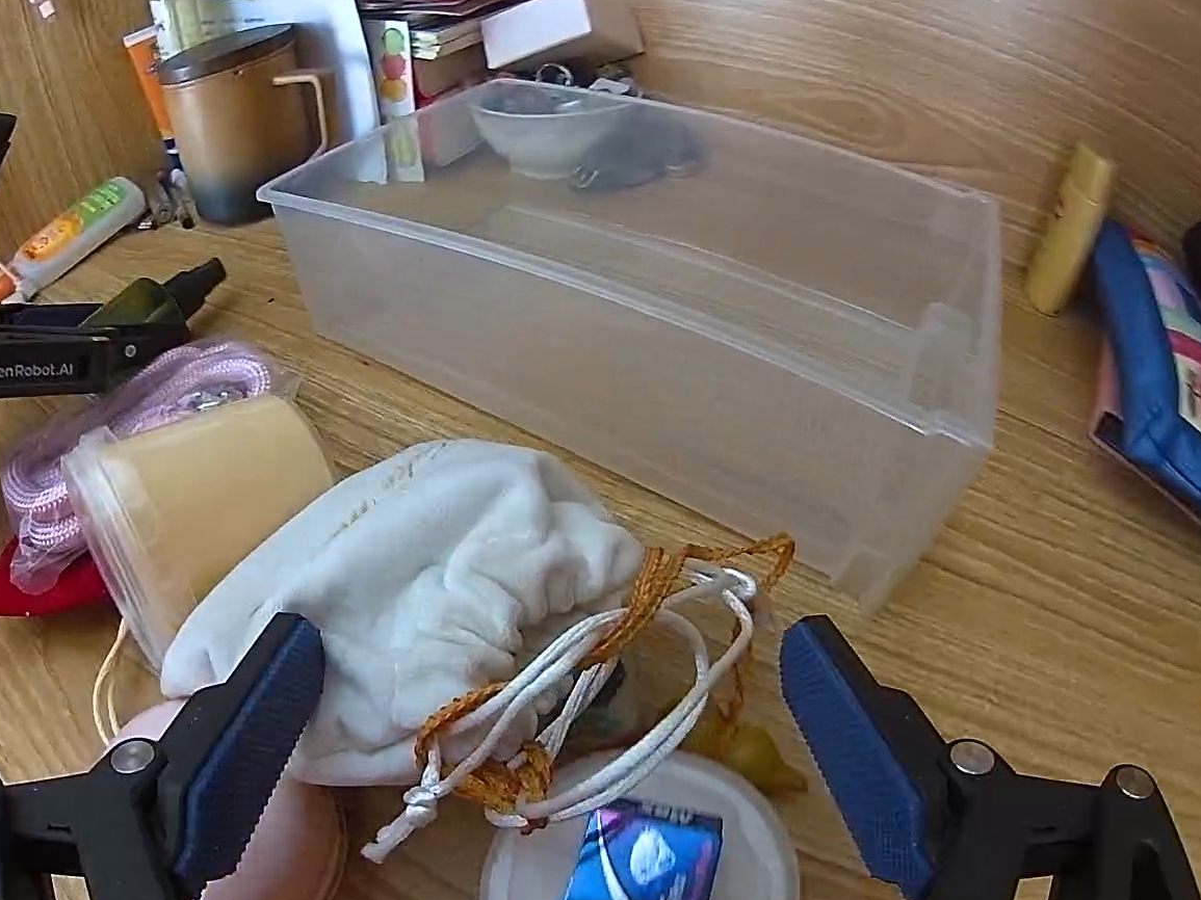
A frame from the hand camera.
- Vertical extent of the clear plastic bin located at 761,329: 7cm
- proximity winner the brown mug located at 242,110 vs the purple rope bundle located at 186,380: The purple rope bundle
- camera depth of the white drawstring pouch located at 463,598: 11cm
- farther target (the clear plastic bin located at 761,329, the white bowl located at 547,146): The white bowl
